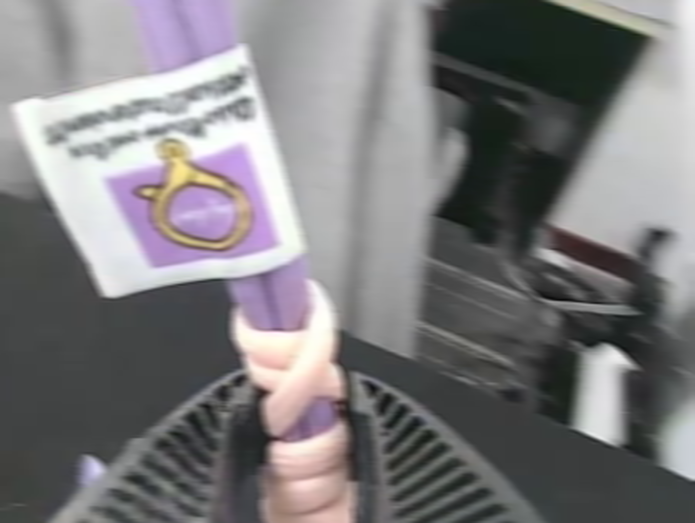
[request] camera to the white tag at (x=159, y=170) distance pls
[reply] approx. 94 millimeters
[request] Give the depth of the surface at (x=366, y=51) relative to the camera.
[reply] approx. 541 millimeters
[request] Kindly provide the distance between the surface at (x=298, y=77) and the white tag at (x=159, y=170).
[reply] approx. 475 millimeters
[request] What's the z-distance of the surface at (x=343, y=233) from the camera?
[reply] approx. 590 millimeters
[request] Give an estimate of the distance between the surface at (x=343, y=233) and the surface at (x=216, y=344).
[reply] approx. 145 millimeters
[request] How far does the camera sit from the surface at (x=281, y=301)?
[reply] approx. 112 millimeters
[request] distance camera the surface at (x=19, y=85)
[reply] approx. 581 millimeters
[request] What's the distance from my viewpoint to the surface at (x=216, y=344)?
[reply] approx. 518 millimeters
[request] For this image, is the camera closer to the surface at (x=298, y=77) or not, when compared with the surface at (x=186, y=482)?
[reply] no
